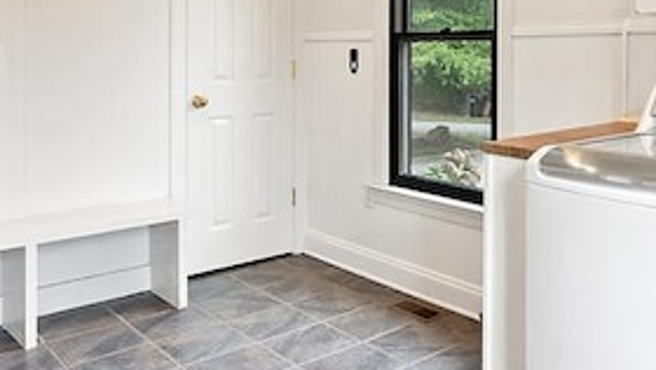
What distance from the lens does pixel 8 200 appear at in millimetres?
3639

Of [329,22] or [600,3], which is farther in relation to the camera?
[329,22]

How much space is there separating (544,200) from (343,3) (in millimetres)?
2526

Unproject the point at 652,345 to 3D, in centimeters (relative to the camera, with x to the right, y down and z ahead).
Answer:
(66, 34, 146)

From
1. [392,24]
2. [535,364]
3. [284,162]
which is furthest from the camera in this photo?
[284,162]

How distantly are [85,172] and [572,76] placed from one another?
2342mm

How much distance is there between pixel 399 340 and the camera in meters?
3.16

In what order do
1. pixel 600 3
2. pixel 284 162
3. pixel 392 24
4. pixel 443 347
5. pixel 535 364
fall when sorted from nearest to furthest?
pixel 535 364, pixel 600 3, pixel 443 347, pixel 392 24, pixel 284 162

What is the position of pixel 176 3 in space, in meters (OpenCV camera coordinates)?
(-0.74, -0.92, 3.86)

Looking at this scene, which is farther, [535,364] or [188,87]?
[188,87]

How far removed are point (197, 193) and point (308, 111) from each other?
743 millimetres

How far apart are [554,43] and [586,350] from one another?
147cm

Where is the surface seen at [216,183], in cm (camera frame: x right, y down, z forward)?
(-56, -2, 414)

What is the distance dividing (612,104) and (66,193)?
2.53 metres

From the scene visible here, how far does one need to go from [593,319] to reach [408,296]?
83.2 inches

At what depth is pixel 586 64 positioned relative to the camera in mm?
2604

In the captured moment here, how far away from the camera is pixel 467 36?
3241mm

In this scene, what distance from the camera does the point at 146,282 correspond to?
4.01m

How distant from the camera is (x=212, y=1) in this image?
3960mm

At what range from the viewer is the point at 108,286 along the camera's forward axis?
3929 millimetres

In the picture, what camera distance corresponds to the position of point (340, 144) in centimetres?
411

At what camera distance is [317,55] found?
4.18 metres

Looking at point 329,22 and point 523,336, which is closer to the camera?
point 523,336
